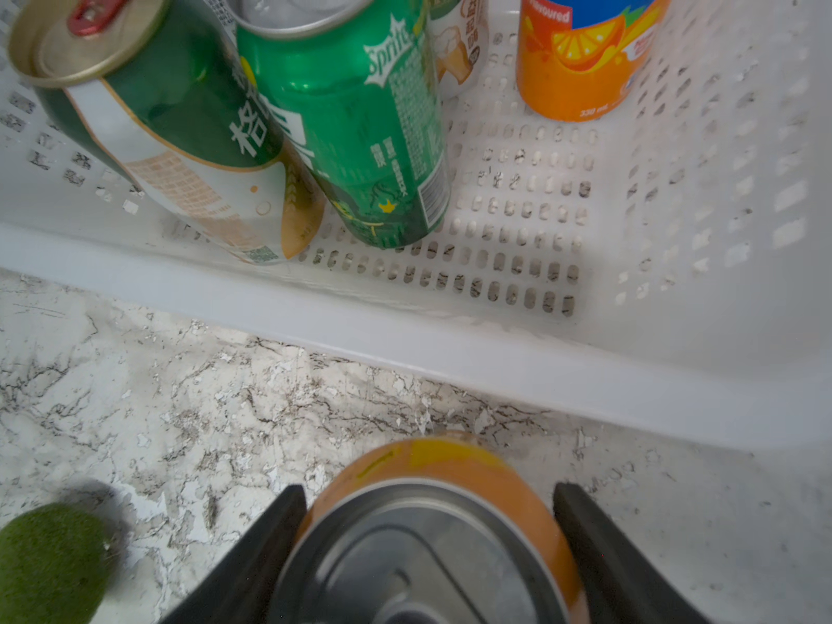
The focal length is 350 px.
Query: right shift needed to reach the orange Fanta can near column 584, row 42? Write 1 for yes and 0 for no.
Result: 1
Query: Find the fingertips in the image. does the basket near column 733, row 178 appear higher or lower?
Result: Higher
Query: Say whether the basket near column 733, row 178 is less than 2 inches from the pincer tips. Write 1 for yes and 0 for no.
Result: 0
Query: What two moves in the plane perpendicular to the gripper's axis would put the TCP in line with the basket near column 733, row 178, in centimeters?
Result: 9.8 centimeters right, 7.3 centimeters up
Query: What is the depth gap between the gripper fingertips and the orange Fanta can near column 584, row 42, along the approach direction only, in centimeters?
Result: About 11.9 centimeters
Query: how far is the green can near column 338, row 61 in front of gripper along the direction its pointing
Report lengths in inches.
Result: About 2.0 inches
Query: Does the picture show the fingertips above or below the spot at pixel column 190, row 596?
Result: Above
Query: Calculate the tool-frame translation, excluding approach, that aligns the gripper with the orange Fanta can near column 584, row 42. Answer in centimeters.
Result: 6.8 centimeters right, 11.7 centimeters up
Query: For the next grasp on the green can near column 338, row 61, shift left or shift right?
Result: Left
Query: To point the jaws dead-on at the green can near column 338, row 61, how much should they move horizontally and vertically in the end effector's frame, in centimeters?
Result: 2.4 centimeters left, 10.2 centimeters up
